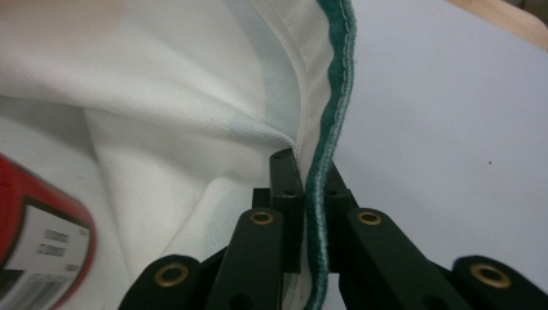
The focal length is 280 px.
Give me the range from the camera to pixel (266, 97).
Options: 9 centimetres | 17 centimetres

17 centimetres

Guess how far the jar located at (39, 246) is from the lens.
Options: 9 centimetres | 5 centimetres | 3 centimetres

9 centimetres

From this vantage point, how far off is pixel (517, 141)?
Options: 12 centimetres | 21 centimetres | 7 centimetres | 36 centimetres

21 centimetres

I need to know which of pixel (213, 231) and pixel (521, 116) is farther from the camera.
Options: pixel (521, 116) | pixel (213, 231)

pixel (521, 116)

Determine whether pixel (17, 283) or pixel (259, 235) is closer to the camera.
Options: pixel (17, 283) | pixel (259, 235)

pixel (259, 235)

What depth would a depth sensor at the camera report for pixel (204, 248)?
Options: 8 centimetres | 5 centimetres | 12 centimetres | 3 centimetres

12 centimetres

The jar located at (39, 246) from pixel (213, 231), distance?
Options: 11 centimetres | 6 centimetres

6 centimetres

